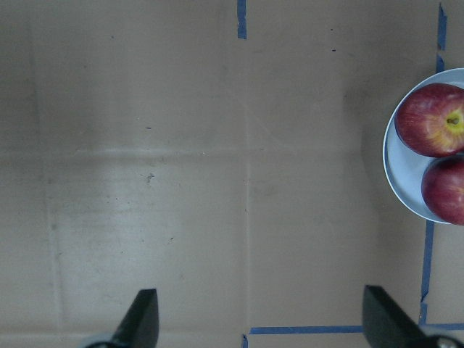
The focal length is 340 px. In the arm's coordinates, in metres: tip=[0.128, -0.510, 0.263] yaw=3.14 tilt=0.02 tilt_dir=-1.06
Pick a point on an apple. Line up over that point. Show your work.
Apple: pixel (429, 117)
Spot straight below the gripper: (245, 204)
Gap right in the picture: about 0.185 m
Gap up in the picture: about 0.098 m
Picture right, in the arm's axes = (cos(yaw), sin(yaw)) = (cos(3.14), sin(3.14)) = (-1.000, 0.002)
Picture up, in the arm's axes = (-sin(yaw), cos(yaw)) = (-0.002, -1.000)
Move = gap right * picture right + gap up * picture up = 0.185 * (-1.000, 0.002) + 0.098 * (-0.002, -1.000) = (-0.185, -0.098) m
Goal = tip + move = (0.128, -0.510) + (-0.185, -0.098) = (-0.057, -0.608) m
Length of the move = sqrt((-0.185)^2 + (-0.098)^2) = 0.209 m
Lined up before the move (within 0.02 m)? 0.209 >= 0.02, so no
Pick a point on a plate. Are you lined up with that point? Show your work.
Plate: pixel (404, 166)
Spot straight below the gripper: (245, 204)
Gap right in the picture: about 0.193 m
Gap up in the picture: about 0.045 m
Picture right, in the arm's axes = (cos(yaw), sin(yaw)) = (cos(3.14), sin(3.14)) = (-1.000, 0.002)
Picture up, in the arm's axes = (-sin(yaw), cos(yaw)) = (-0.002, -1.000)
Move = gap right * picture right + gap up * picture up = 0.193 * (-1.000, 0.002) + 0.045 * (-0.002, -1.000) = (-0.193, -0.045) m
Goal = tip + move = (0.128, -0.510) + (-0.193, -0.045) = (-0.065, -0.555) m
Length of the move = sqrt((-0.193)^2 + (-0.045)^2) = 0.198 m
Lined up (within 0.02 m)? 0.198 >= 0.02, so no
